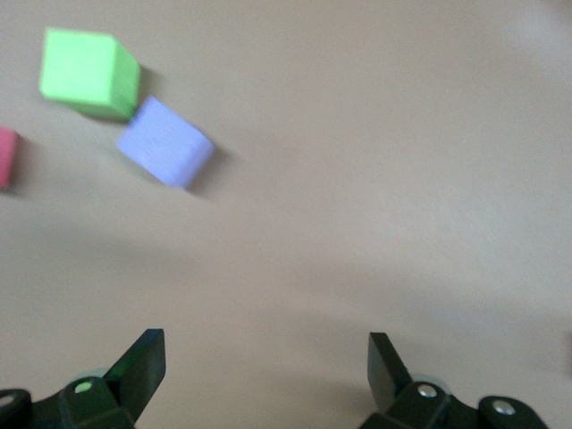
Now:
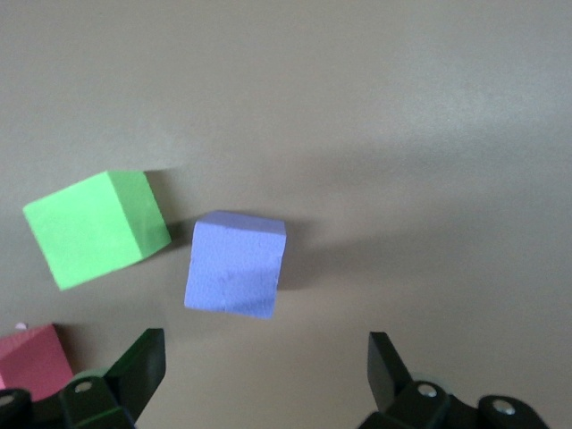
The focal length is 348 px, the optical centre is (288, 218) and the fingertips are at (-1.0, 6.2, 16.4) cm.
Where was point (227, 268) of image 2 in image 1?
[154, 134]
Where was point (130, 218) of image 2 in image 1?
[113, 76]
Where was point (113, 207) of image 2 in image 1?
[106, 61]
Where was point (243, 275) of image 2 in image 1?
[161, 143]
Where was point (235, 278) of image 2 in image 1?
[156, 142]
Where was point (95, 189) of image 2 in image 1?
[101, 45]
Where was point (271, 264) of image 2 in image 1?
[184, 146]
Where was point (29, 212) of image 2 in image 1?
[52, 35]
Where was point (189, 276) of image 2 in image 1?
[128, 129]
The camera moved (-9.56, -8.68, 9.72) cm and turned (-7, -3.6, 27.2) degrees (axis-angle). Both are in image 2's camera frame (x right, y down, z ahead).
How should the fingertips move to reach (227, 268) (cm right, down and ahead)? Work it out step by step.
Match in image 1: (154, 134)
Lens distortion: small
Corrected for the turn = (154, 134) rotated by (7, 3.6, -27.2) degrees = (142, 159)
Shift in y = 159 - 268 = -109 px
Pixels from centre = 159 - 218 = -59 px
Depth = (focal length × move down - pixels from centre × move ahead) / shift = (348 × (-8.68) - (-59) × 9.72) / (-109) = (-3020.64 - (-573.48)) / (-109) = -2447.16 / (-109) = 22.5 cm
Right of the camera = (x - centre x) × depth / focal length = (227 - 288) × 22.5 / 348 = -3.9 cm
Down from the camera = (y - centre y) × depth / focal length = (268 - 218) × 22.5 / 348 = 3.2 cm
Offset = (right, down, depth) - fingertips = (-3.9, 3.2, 22.5) - (-1.0, 6.2, 16.4) = (-2.9, -3.0, 6.1) cm
Between the fingers? no
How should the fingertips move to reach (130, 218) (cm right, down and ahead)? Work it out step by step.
Match in image 1: (113, 76)
Lens distortion: small
Corrected for the turn = (113, 76) rotated by (7, 3.6, -27.2) degrees = (77, 125)
Shift in y = 125 - 218 = -93 px
Pixels from centre = 125 - 218 = -93 px
Depth = (focal length × move down - pixels from centre × move ahead) / shift = (348 × (-8.68) - (-93) × 9.72) / (-93) = (-3020.64 - (-903.96)) / (-93) = -2116.68 / (-93) = 22.8 cm
Right of the camera = (x - centre x) × depth / focal length = (130 - 288) × 22.8 / 348 = -10.4 cm
Down from the camera = (y - centre y) × depth / focal length = (218 - 218) × 22.8 / 348 = 0.0 cm
Offset = (right, down, depth) - fingertips = (-10.4, 0.0, 22.8) - (-1.0, 6.2, 16.4) = (-9.4, -6.2, 6.4) cm
Between the fingers? no
